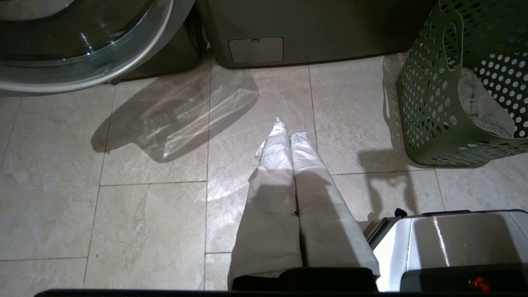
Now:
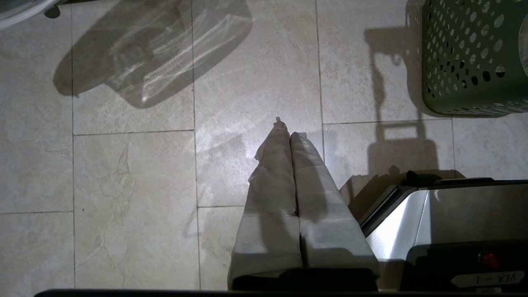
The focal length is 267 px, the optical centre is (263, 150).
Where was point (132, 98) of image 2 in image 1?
[155, 154]
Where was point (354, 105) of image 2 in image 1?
[347, 159]
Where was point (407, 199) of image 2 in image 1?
[394, 226]
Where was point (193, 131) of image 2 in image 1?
[205, 182]
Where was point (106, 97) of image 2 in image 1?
[133, 153]
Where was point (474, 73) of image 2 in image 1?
[437, 124]
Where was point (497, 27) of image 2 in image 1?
[444, 89]
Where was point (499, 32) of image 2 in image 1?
[446, 92]
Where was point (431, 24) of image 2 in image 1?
[403, 93]
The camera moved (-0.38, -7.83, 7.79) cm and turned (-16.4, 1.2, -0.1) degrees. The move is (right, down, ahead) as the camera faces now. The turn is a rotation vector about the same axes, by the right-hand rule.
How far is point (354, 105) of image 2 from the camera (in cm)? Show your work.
Same point in image 1: (347, 159)
Lens distortion: small
Corrected for the turn = (347, 159) rotated by (16.4, -1.2, 0.1) degrees = (343, 81)
Shift in y = 81 - 105 = -24 px
Pixels from centre = 81 - 150 = -69 px
Depth = (focal length · move down - pixels from centre · move ahead) / shift = (267 · (-7.83) - (-69) · 7.79) / (-24) = (-2090.61 - (-537.51)) / (-24) = -1553.1 / (-24) = 64.7 cm
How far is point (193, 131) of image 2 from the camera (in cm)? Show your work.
Same point in image 1: (205, 182)
Lens distortion: small
Corrected for the turn = (205, 182) rotated by (16.4, -1.2, 0.1) degrees = (199, 105)
Shift in y = 105 - 131 = -26 px
Pixels from centre = 105 - 150 = -45 px
Depth = (focal length · move down - pixels from centre · move ahead) / shift = (267 · (-7.83) - (-45) · 7.79) / (-26) = (-2090.61 - (-350.55)) / (-26) = -1740.06 / (-26) = 66.9 cm
